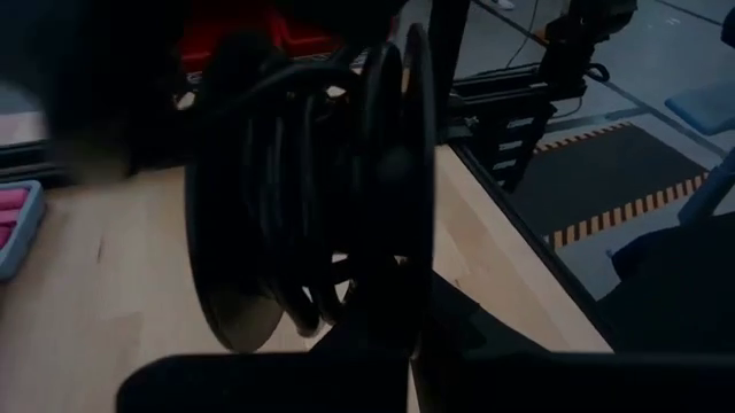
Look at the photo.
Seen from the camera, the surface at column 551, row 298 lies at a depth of 34.3 cm.
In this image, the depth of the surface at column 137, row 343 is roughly 29.9 cm.
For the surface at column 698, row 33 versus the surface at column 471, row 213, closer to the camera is the surface at column 471, row 213.
